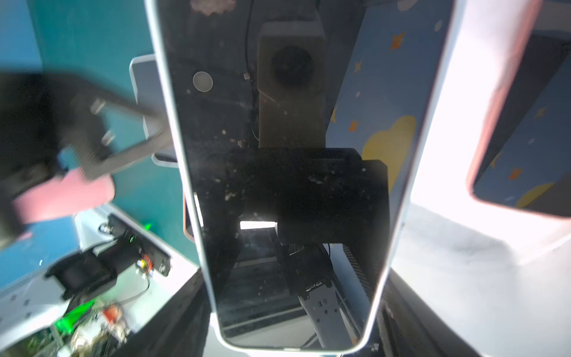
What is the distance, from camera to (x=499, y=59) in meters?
0.148

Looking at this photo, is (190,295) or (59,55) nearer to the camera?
(190,295)

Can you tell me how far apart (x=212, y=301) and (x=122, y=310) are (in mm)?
877

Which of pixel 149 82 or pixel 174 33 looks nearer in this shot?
pixel 174 33

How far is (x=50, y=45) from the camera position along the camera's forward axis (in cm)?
38.5

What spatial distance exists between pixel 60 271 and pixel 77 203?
4.53 inches

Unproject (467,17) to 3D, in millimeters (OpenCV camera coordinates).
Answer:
(135, -105, 148)

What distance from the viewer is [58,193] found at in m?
0.375

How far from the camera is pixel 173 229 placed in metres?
0.398

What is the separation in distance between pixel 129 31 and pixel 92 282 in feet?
1.377

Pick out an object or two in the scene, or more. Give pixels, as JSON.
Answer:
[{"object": "white-edged phone", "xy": [287, 185]}]

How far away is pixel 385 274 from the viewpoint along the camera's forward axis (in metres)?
0.071

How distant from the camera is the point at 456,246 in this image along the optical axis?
19.6 centimetres

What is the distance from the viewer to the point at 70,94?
0.365 ft

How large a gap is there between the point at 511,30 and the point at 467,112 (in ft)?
0.177

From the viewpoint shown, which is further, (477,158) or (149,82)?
(149,82)

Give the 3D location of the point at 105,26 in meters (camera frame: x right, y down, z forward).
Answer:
(-0.277, -0.205, 0.307)

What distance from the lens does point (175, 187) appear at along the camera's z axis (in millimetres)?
356
